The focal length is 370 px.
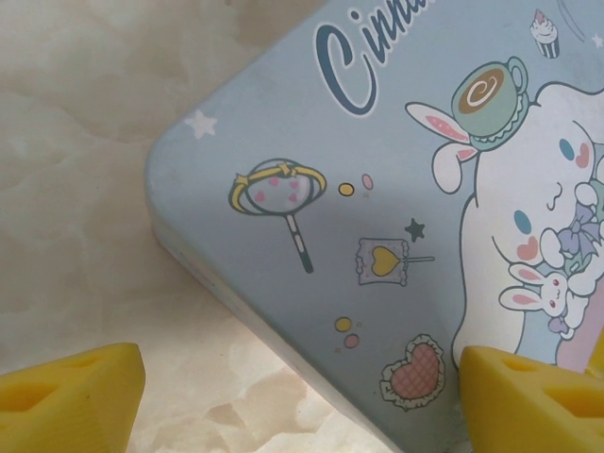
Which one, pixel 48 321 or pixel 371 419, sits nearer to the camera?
pixel 371 419

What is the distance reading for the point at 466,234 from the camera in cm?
9.9

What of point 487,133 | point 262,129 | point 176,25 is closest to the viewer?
point 262,129

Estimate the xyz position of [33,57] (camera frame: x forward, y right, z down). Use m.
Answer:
(0.133, -0.095, -0.062)

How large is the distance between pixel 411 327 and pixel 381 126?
50 mm

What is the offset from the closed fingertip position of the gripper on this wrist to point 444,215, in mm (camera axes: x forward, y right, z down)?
(3, 38, -38)

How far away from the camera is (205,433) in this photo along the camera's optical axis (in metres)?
0.139

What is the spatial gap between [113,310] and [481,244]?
123 mm

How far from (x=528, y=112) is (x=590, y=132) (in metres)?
0.030

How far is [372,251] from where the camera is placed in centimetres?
8.8

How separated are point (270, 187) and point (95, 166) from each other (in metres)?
0.089

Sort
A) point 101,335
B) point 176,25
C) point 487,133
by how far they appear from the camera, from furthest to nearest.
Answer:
point 176,25
point 101,335
point 487,133

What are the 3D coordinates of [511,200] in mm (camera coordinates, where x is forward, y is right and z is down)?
(107, 62, -8)

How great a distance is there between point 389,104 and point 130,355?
8.9 cm

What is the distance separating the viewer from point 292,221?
0.269ft

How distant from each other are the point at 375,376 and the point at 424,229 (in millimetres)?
38

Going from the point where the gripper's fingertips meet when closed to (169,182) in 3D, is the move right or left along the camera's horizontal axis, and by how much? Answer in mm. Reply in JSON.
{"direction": "left", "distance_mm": 26}

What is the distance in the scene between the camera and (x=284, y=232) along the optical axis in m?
0.081

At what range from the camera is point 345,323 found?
0.084m

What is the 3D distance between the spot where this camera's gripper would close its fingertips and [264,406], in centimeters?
6.7

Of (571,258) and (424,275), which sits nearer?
(424,275)

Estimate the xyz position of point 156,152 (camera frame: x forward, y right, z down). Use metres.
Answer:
(0.075, -0.028, -0.016)

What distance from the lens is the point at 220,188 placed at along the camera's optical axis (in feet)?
0.255

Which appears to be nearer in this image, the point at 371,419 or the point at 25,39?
the point at 371,419

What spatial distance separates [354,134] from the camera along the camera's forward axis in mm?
90

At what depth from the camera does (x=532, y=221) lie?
0.109 m

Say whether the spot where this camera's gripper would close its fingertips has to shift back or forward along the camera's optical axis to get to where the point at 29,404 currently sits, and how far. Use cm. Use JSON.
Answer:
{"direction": "back", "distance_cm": 2.1}
